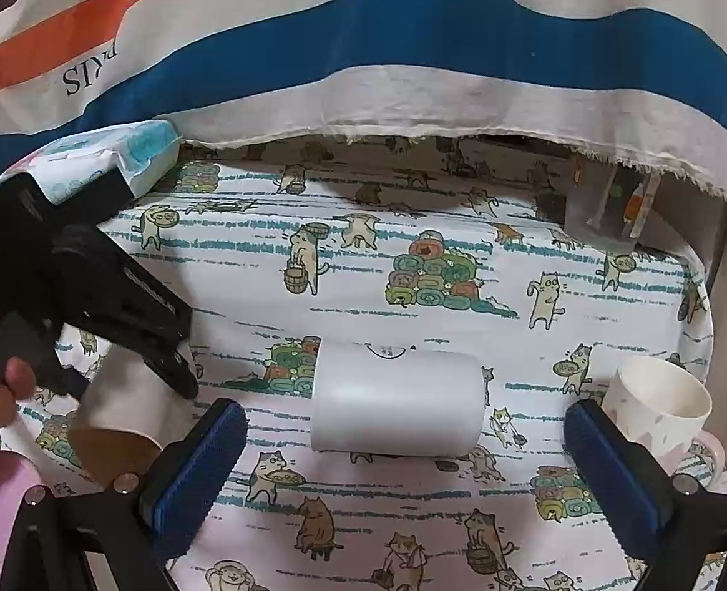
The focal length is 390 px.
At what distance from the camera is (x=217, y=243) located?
27.9 centimetres

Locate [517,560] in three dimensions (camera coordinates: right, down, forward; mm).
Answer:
(88, 164, 179)

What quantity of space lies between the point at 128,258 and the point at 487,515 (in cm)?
25.5

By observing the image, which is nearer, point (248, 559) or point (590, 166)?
point (248, 559)

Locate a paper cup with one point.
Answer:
[659, 400]

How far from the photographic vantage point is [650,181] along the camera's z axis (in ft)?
0.784

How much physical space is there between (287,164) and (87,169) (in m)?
0.212

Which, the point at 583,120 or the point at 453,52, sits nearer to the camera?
the point at 453,52

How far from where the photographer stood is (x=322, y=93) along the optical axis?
0.818 feet

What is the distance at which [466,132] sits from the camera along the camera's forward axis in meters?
0.240

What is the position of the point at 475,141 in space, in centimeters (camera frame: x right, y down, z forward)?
(12.3, -17.3, 39.4)

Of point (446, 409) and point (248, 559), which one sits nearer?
point (248, 559)

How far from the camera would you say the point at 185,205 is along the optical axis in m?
0.289

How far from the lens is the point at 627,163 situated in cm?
20.2

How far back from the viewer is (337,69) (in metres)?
0.227

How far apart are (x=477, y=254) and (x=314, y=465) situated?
0.648 ft

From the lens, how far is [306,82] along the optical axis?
0.869 feet

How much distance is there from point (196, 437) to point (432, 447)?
0.609 feet
